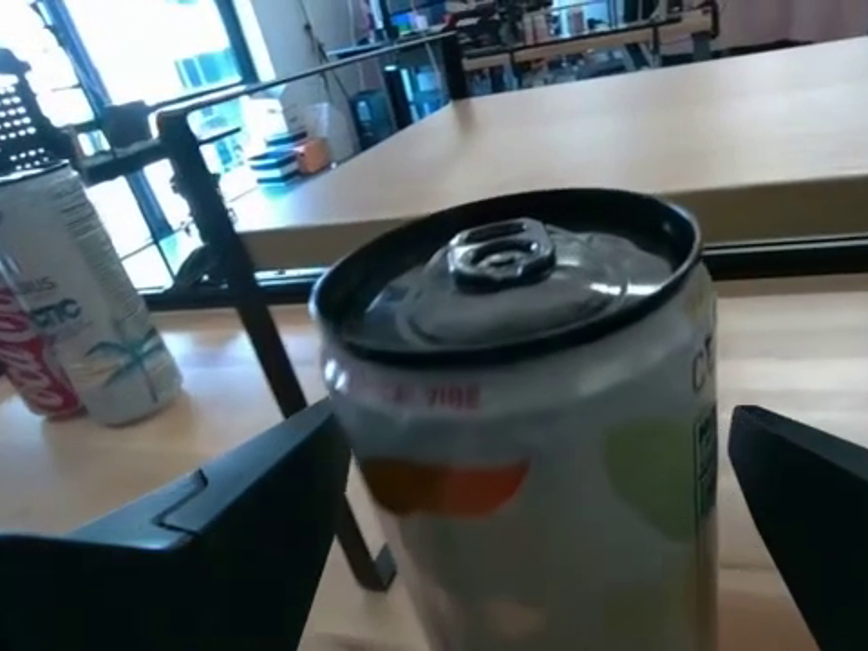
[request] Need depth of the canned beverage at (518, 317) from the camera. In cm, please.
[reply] The camera sees the canned beverage at (518, 317) at a depth of 8.3 cm.
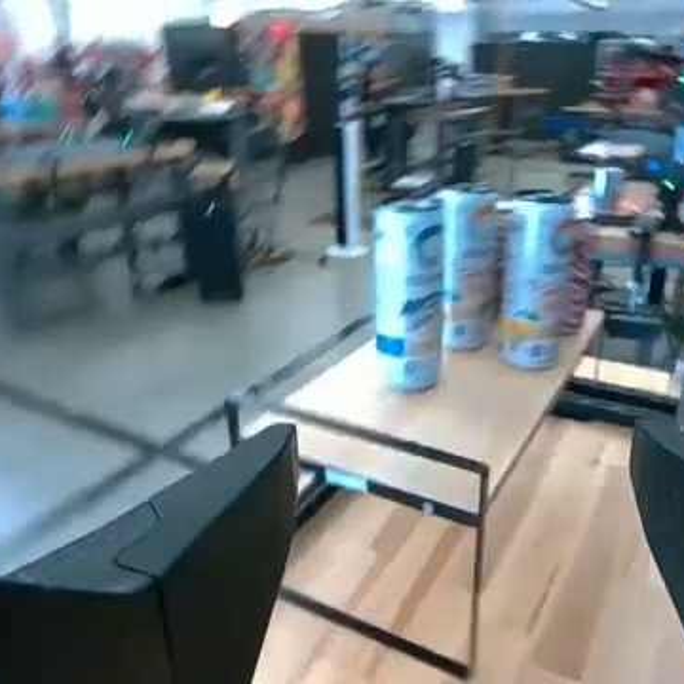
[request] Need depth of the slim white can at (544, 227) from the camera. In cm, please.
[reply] The camera sees the slim white can at (544, 227) at a depth of 52.9 cm.
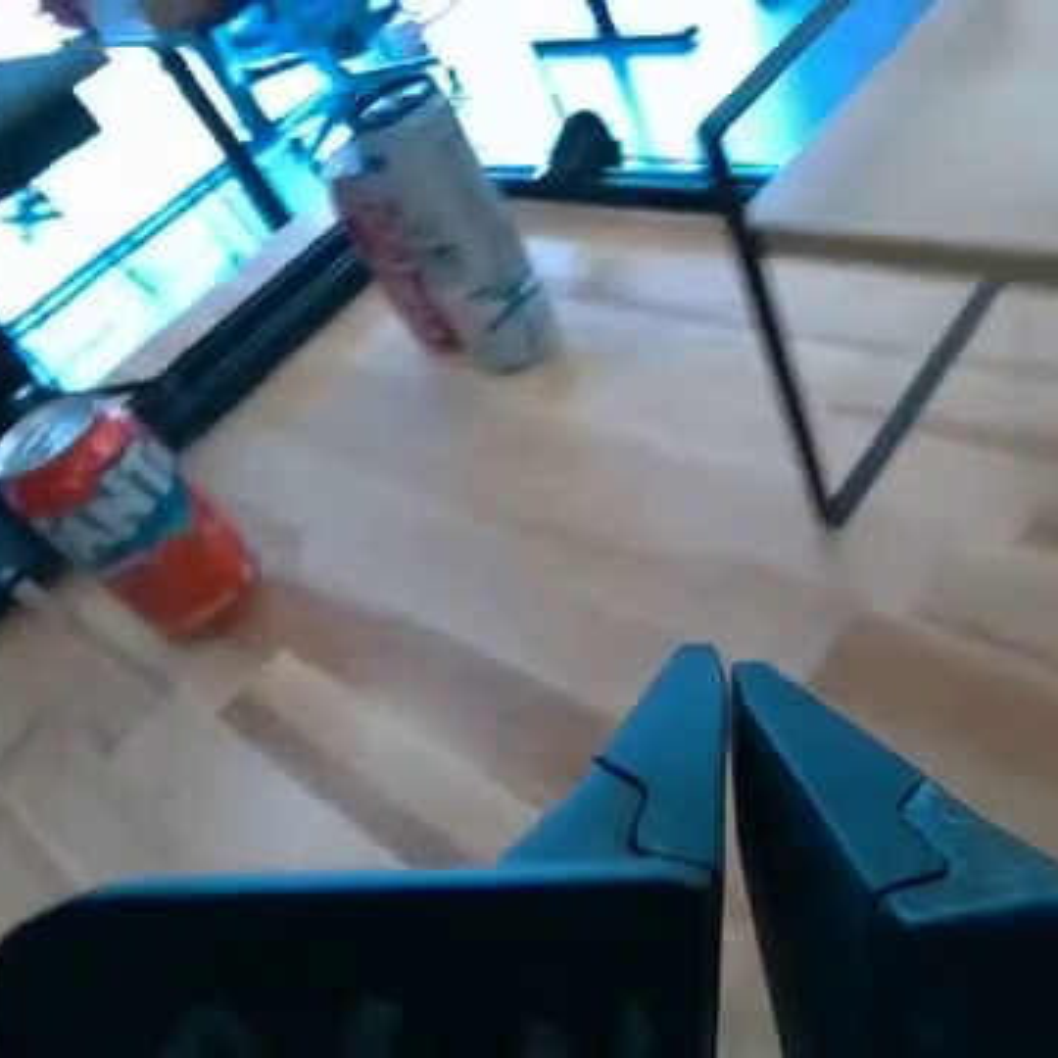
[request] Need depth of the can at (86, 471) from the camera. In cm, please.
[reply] The camera sees the can at (86, 471) at a depth of 41.4 cm.
